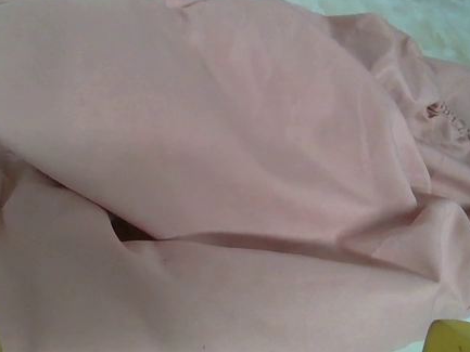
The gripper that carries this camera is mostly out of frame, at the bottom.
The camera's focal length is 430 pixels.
Q: The pink cloth @ (339, 190), left of the hand or right of it? Use a full sentence.
A: To center on the pink cloth @ (339, 190), the arm must translate right.
Q: 10 cm forward along the gripper axis — would that still leave it short of the pink cloth @ (339, 190)?
A: Yes
